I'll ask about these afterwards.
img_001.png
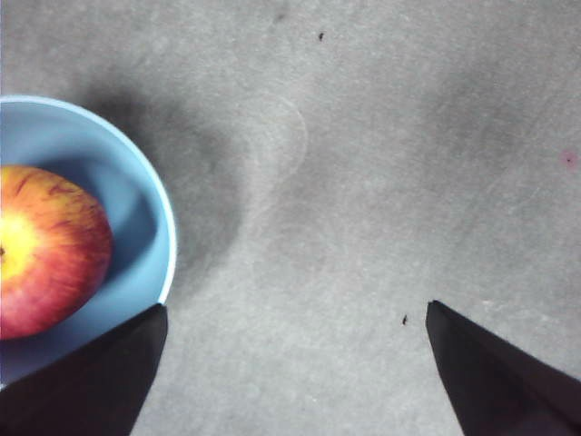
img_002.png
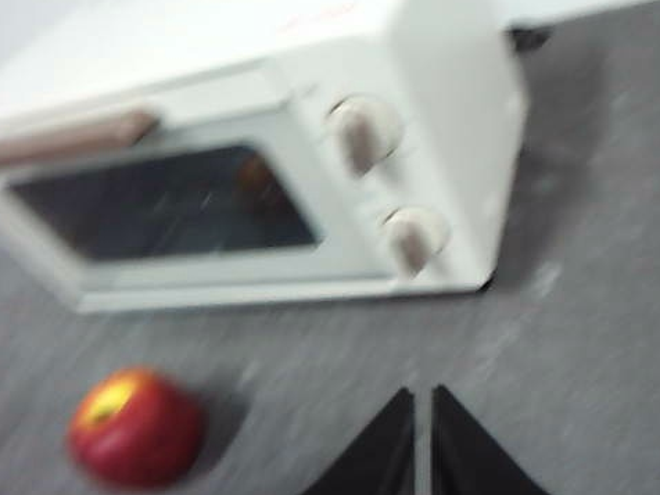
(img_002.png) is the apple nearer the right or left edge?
Left.
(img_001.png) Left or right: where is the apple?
Left.
